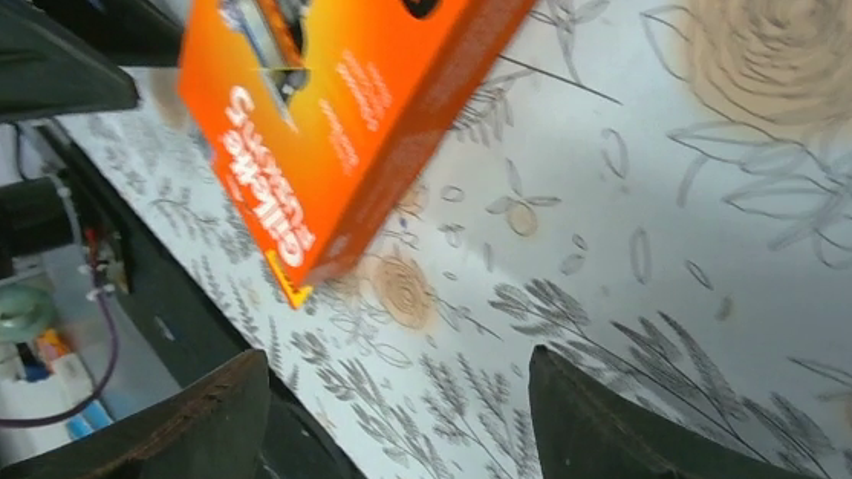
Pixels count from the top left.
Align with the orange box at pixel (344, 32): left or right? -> left
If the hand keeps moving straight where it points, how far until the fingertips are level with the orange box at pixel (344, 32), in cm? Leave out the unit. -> 6.9
